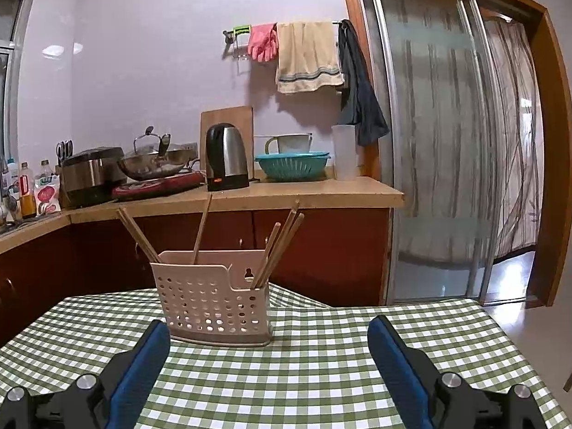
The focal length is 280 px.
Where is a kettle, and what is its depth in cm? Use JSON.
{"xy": [223, 141], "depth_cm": 87.3}
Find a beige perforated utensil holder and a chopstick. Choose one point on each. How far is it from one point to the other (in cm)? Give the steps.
Beige perforated utensil holder: at (210, 303), depth ≈ 42.1 cm
Chopstick: at (128, 222), depth ≈ 38.9 cm
Gap across the image ≈ 17.4 cm
Depth gap = 42.1 - 38.9 = 3.2 cm
Total distance = √(gap across the image² + depth gap²) = √(17.4² + 3.2²) = 17.7 cm
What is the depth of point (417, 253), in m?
1.54
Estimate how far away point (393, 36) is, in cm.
116.3
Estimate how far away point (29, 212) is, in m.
0.96
